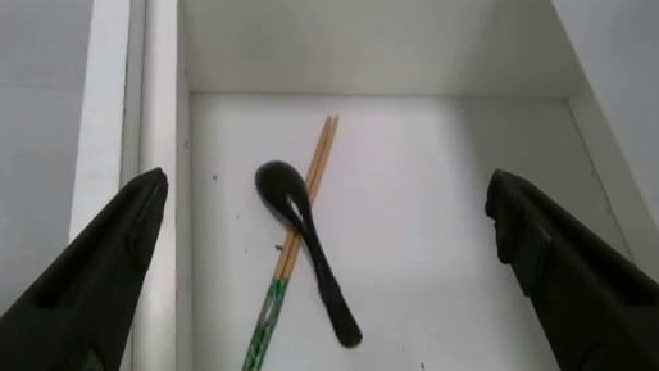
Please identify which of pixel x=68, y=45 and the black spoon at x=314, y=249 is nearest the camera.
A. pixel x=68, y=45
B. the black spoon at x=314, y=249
B. the black spoon at x=314, y=249

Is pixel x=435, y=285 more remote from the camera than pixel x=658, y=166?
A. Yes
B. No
A. Yes

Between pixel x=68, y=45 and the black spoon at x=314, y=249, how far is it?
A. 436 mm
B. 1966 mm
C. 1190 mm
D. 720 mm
D. 720 mm

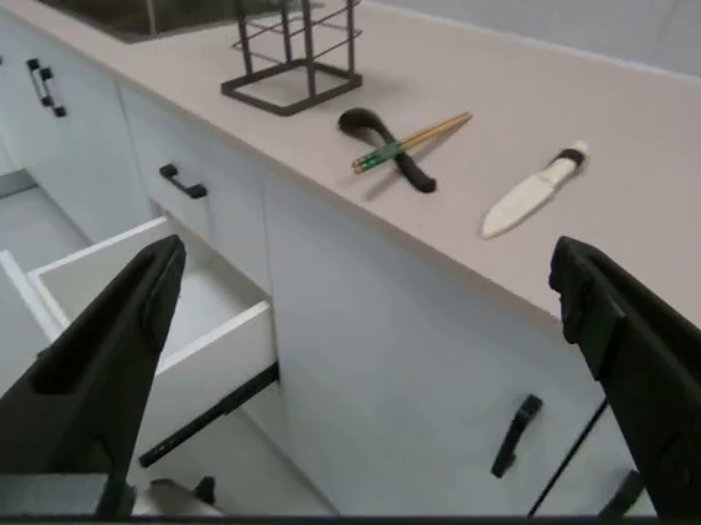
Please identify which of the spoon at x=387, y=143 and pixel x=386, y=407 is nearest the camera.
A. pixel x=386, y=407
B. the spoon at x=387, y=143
B. the spoon at x=387, y=143

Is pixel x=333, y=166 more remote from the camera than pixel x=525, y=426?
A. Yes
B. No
A. Yes

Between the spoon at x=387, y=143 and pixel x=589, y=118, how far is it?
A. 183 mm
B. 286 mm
B. 286 mm

